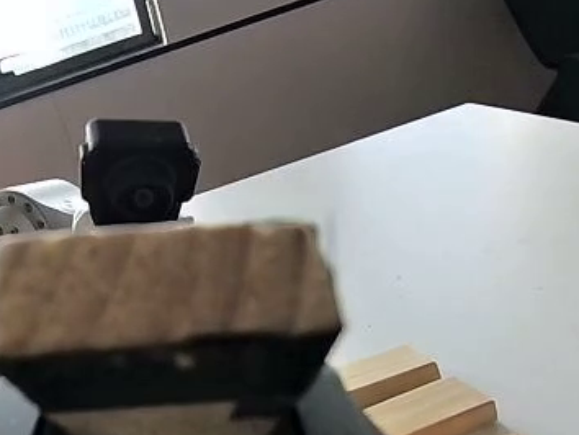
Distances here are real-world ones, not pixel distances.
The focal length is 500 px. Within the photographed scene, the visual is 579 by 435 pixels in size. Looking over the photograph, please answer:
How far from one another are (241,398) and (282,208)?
0.743m

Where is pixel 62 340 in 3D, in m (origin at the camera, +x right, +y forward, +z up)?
(-0.022, 0.045, -0.012)

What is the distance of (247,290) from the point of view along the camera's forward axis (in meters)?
0.051

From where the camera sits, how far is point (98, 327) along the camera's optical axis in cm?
4.6

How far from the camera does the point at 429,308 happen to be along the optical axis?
1.579 feet

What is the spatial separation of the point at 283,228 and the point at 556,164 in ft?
2.435

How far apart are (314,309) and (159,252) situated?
0.057 ft

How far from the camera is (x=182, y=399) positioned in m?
0.058

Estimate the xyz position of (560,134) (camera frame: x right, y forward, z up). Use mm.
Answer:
(365, 809, 104)

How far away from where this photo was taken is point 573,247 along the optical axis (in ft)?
1.737

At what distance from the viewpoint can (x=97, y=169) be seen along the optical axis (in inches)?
10.22

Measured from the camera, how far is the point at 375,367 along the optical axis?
1.284 feet

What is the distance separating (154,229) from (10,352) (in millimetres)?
20

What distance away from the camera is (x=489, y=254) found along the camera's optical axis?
0.550m

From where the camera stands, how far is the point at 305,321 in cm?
5.0

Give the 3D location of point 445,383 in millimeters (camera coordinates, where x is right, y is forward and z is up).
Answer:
(111, 367, -119)
